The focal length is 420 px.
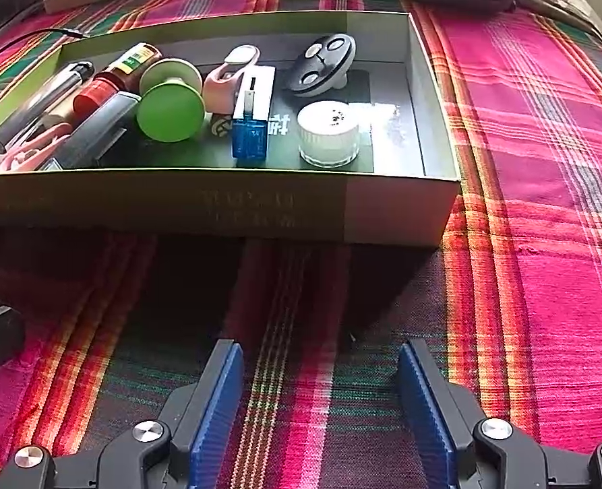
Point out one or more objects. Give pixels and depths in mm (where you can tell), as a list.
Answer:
- blue clear case [251,133]
- shallow green cardboard box [199,207]: 146 mm
- green spool [170,102]: 182 mm
- white-lidded jar [330,133]: 168 mm

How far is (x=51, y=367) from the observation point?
0.127m

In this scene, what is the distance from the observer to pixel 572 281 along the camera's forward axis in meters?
0.138

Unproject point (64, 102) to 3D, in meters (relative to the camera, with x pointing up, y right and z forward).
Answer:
(0.082, -0.137, 0.202)

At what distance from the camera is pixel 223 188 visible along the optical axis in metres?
0.137

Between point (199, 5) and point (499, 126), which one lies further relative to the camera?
point (199, 5)

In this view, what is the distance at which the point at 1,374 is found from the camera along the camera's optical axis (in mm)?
124

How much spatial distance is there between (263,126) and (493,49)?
0.218m

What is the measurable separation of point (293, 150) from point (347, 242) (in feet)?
0.196

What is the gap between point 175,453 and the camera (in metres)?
0.072

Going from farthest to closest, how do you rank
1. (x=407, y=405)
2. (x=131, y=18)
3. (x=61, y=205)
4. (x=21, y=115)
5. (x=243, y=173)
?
1. (x=131, y=18)
2. (x=21, y=115)
3. (x=61, y=205)
4. (x=243, y=173)
5. (x=407, y=405)

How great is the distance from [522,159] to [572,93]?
0.112m

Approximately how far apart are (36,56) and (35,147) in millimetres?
231

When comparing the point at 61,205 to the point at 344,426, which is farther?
the point at 61,205

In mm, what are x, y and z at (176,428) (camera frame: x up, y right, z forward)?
(-38, -27, 79)

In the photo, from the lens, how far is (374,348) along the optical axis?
0.129 meters

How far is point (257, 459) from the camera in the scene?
0.356ft

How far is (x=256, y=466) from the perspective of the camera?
107mm
